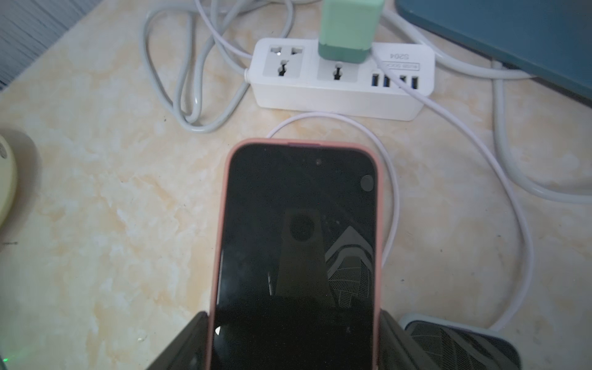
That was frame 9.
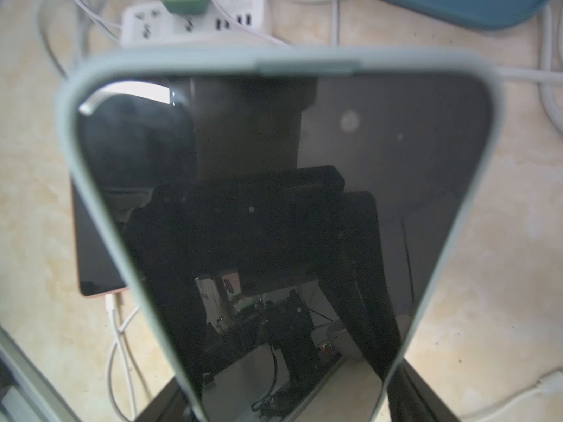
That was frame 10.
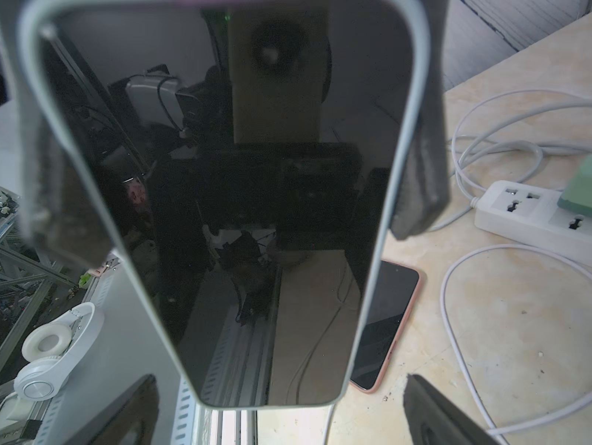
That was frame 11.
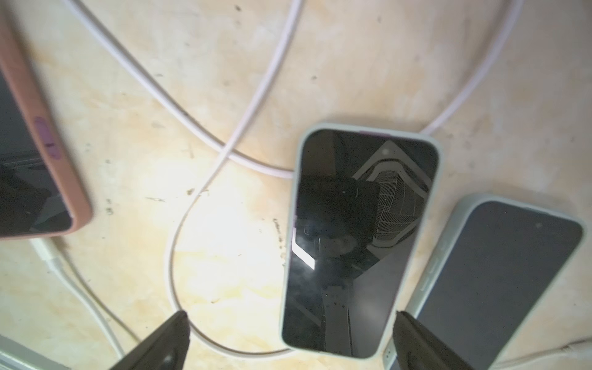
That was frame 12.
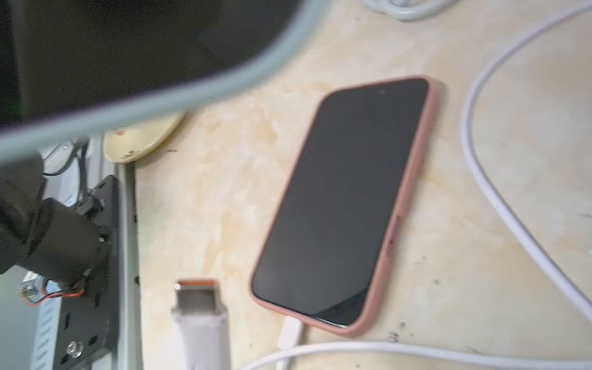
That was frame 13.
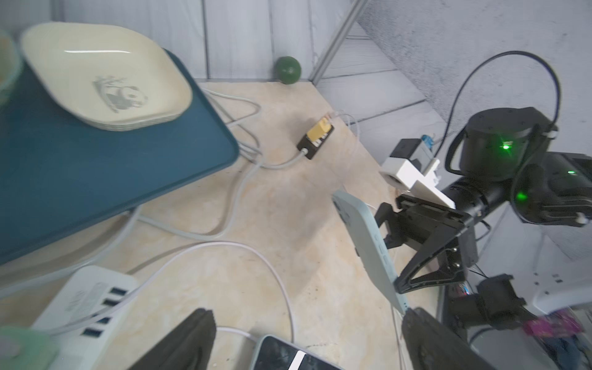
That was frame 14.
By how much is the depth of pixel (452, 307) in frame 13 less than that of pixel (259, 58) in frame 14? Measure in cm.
33.0 cm.
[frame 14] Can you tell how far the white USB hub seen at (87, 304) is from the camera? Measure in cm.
17.4 cm.
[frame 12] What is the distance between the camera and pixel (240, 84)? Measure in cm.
11.0 cm.
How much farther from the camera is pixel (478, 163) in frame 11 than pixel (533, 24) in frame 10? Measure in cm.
17.6 cm.
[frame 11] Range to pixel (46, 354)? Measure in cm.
52.6 cm.
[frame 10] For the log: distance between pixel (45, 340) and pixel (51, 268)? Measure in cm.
7.7 cm.
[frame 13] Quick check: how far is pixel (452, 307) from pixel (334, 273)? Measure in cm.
5.1 cm.
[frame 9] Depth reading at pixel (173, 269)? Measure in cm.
19.0 cm.
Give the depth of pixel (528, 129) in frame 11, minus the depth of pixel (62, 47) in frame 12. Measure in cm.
26.0 cm.
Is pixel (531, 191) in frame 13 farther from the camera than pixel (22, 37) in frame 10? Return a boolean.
False
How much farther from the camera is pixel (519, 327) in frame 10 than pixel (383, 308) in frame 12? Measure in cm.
2.3 cm.
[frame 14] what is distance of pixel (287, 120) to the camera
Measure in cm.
52.4 cm.
